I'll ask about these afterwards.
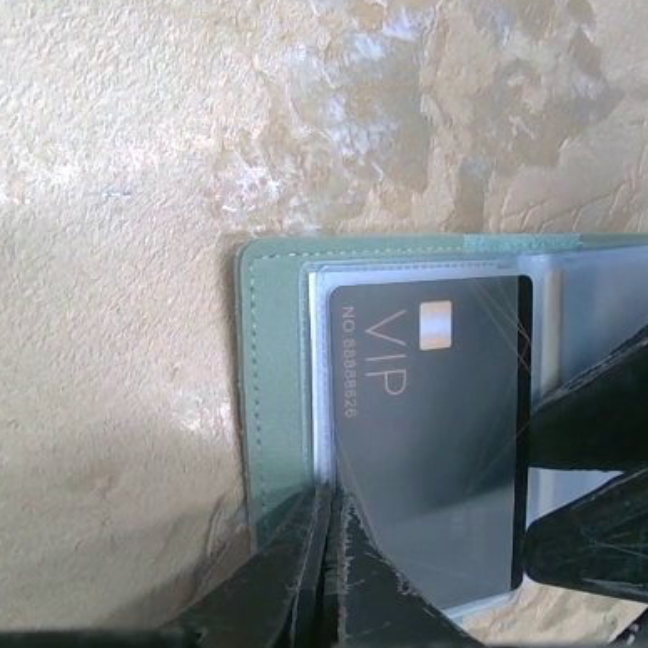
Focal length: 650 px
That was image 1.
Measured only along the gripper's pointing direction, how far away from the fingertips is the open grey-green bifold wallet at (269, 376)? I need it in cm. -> 1.4 centimetres
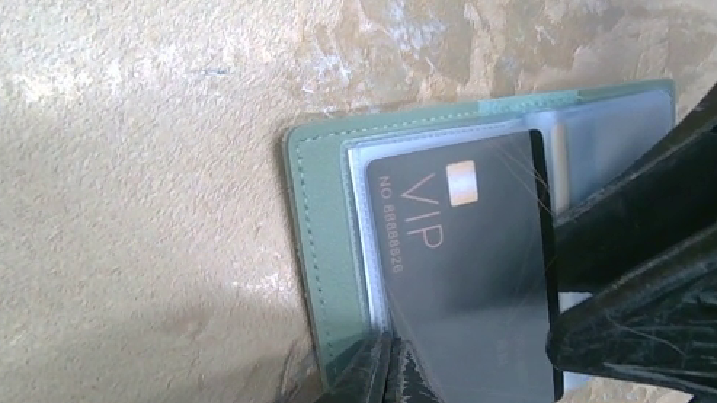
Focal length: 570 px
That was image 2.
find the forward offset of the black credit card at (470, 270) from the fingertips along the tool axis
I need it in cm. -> 2.0 centimetres
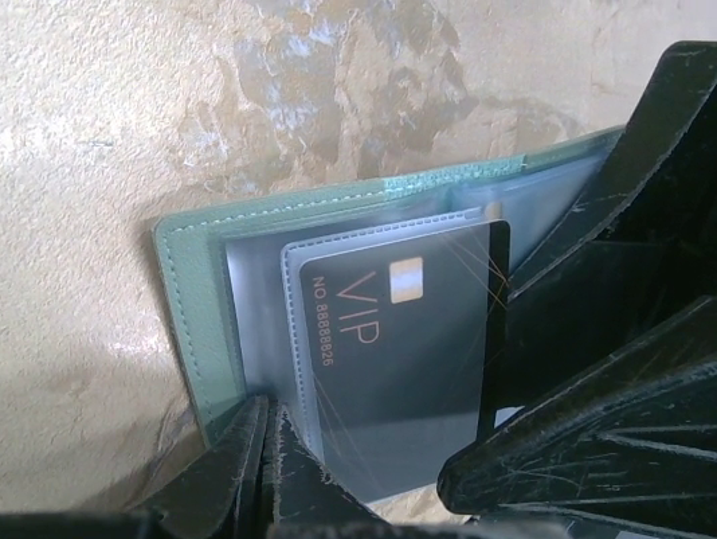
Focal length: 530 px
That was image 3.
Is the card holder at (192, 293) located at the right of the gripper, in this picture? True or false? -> false
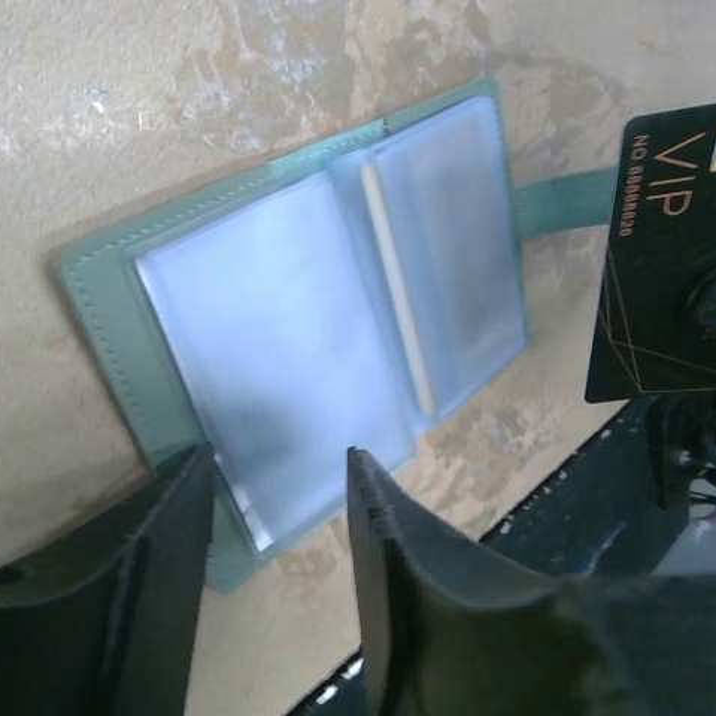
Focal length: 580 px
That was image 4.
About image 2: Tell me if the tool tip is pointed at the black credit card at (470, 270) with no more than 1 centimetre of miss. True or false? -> false
